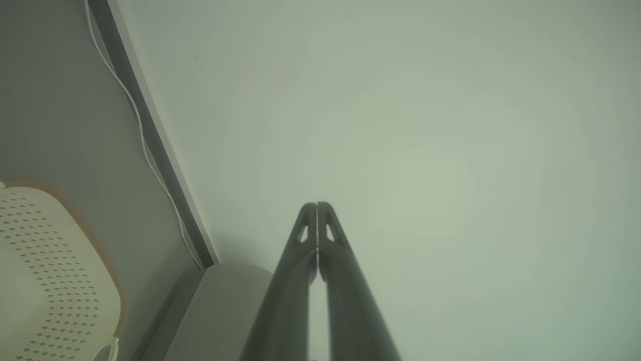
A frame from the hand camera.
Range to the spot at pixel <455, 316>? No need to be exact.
Depth: 1014 millimeters.
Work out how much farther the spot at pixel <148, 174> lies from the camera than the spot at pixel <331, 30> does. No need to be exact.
Just about 150 millimeters.
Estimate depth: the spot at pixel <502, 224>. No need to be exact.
Estimated at 750 millimeters.
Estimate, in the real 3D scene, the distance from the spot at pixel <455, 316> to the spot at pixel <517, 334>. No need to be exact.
That's roughly 338 millimeters.
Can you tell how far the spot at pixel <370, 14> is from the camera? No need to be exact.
Close to 499 millimeters.
